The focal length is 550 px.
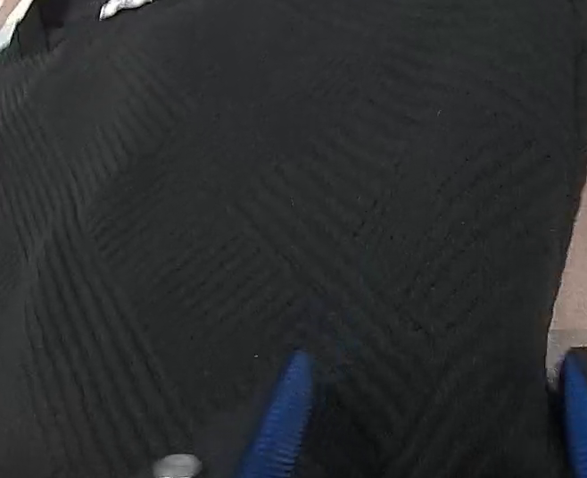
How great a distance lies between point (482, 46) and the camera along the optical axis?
0.161m

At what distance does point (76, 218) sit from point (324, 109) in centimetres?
11.4

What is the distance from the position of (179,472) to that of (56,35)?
35.3 centimetres

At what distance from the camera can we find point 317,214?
16.4cm

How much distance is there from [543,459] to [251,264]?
0.334 ft

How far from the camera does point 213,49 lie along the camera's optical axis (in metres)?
0.233

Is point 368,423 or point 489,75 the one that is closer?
point 368,423

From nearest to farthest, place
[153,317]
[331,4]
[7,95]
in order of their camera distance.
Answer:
[153,317] < [331,4] < [7,95]

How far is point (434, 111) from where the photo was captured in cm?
16.0

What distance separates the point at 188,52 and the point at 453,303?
17.4 centimetres

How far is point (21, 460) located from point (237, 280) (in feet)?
0.368

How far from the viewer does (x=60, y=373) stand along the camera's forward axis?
0.185 meters

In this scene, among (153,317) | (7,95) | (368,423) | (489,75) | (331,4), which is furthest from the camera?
(7,95)

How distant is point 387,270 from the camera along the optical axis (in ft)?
0.465

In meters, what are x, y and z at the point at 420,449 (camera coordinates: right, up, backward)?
(0.027, -0.049, -0.118)

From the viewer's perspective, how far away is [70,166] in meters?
0.241

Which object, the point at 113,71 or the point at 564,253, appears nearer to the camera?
the point at 564,253

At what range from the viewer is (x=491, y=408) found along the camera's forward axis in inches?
4.43

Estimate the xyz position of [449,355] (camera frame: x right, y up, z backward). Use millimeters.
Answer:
(36, -27, -123)

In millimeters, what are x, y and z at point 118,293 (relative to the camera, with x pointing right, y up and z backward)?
(-63, -19, -189)

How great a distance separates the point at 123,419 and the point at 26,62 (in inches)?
10.65

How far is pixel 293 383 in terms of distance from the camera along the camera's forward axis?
118mm

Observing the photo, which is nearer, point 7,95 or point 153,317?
point 153,317
